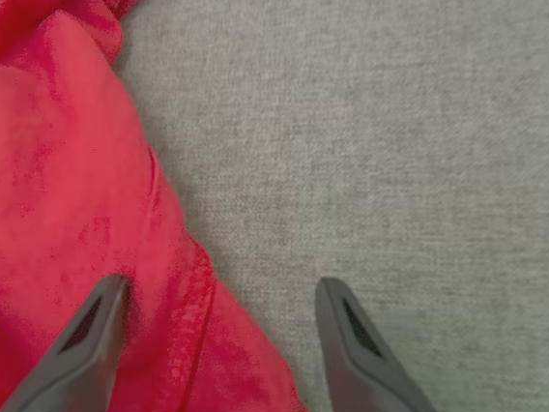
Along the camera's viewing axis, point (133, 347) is 103 mm out.
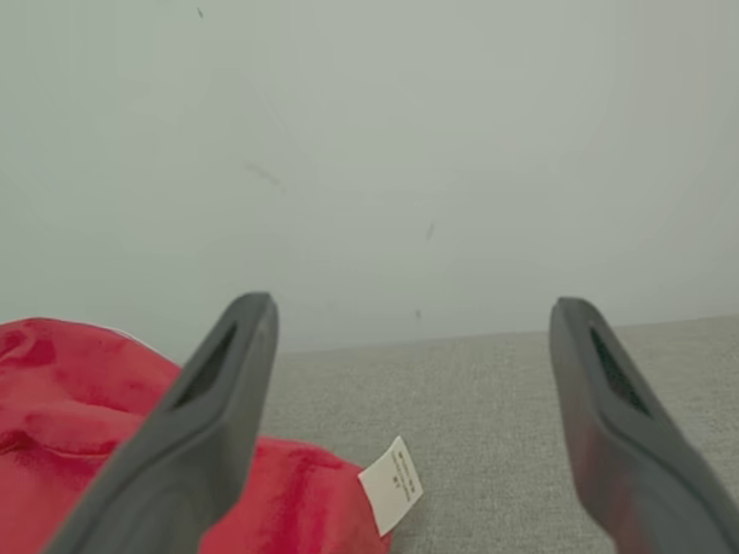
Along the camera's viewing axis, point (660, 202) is 636 mm out.
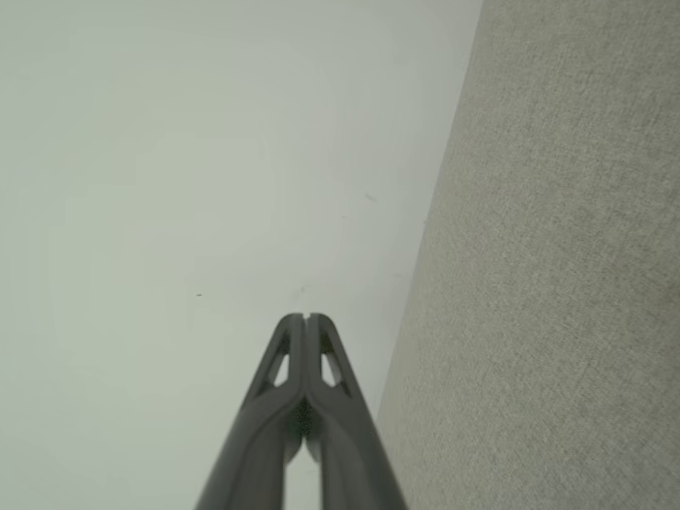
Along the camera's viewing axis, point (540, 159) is 230 mm out.
